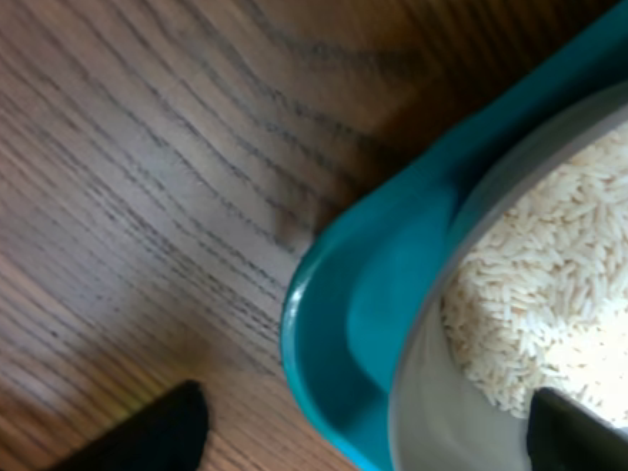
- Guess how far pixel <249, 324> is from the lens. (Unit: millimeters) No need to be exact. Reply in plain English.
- Around 135 mm.
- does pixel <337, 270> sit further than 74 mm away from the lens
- Yes.
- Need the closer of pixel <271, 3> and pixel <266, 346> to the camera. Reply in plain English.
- pixel <271, 3>
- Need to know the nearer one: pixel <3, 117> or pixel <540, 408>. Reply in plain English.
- Closer: pixel <540, 408>
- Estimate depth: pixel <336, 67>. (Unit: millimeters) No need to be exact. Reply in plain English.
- About 100 mm from the camera.
